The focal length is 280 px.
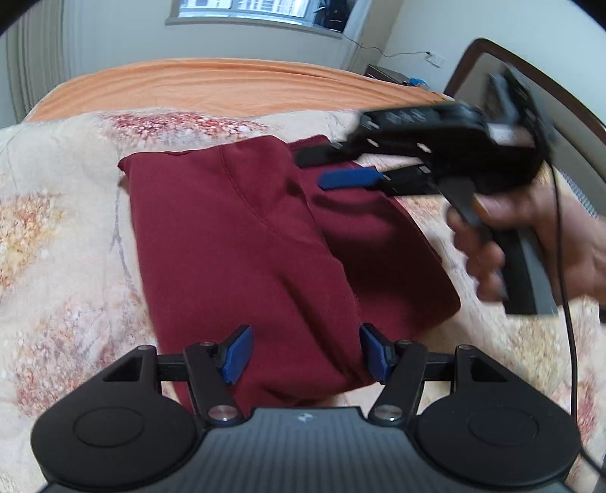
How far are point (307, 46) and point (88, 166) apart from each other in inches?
96.29

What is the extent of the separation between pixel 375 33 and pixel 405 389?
274.8 centimetres

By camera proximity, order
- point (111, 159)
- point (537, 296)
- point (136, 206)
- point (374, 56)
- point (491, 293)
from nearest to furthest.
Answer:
point (537, 296), point (491, 293), point (136, 206), point (111, 159), point (374, 56)

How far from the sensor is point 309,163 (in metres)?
0.20

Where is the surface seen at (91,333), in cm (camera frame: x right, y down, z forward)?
(-15.4, 5.5, 15.6)

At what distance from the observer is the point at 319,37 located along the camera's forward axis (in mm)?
1903

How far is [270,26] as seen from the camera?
1.68 metres

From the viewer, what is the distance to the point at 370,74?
186.1 centimetres

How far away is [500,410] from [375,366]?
0.06 m

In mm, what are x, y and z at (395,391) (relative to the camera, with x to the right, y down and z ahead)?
(24, 36, 67)

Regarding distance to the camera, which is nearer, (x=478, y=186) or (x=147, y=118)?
(x=478, y=186)

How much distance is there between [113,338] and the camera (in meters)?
0.16

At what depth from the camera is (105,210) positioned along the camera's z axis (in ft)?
0.73

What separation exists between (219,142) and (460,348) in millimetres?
318

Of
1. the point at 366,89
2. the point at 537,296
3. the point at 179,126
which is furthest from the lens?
the point at 366,89

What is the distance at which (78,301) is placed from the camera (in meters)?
0.17

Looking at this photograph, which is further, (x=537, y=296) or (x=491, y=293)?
(x=491, y=293)

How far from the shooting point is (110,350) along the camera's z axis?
0.15 m

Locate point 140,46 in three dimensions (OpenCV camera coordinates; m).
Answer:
(-1.194, -1.540, 1.351)

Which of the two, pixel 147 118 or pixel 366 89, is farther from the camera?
pixel 366 89

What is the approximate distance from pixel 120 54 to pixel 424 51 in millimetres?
2301

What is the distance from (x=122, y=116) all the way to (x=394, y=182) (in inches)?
13.54

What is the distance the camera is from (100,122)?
25.9cm
